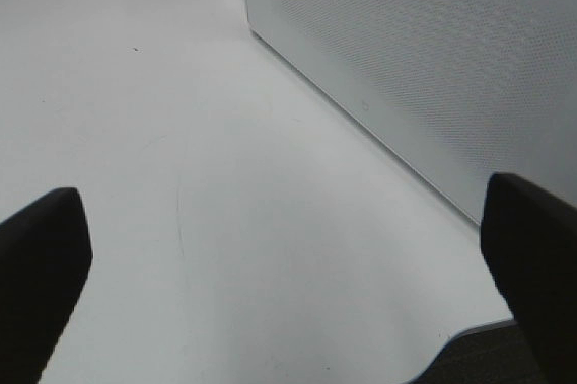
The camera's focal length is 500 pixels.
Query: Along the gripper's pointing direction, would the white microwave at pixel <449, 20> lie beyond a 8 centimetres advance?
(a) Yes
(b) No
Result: a
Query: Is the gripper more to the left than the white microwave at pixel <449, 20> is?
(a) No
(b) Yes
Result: b
